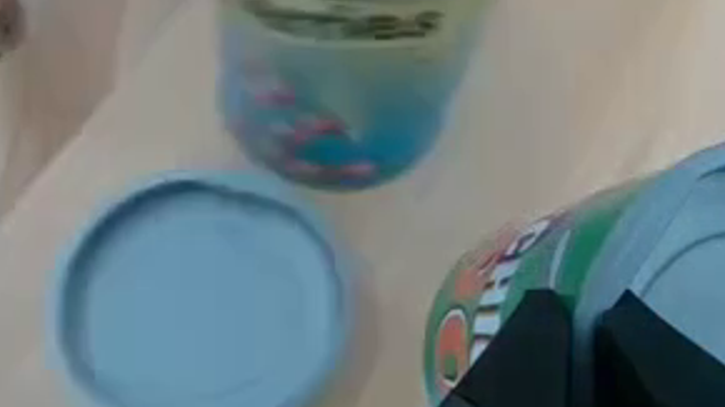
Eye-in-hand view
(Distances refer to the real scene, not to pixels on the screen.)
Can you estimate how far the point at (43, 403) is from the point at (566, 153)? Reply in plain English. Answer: distance from the point at (566, 153) to the point at (43, 403) is roughly 15.4 centimetres
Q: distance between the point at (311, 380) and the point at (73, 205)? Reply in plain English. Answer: The segment joining the point at (311, 380) and the point at (73, 205) has a length of 8.3 centimetres.
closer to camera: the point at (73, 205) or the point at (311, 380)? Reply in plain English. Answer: Comparing the point at (73, 205) and the point at (311, 380), the smaller distance from the camera belongs to the point at (311, 380).
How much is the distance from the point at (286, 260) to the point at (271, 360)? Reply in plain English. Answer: The distance of the point at (286, 260) from the point at (271, 360) is about 2.3 centimetres.
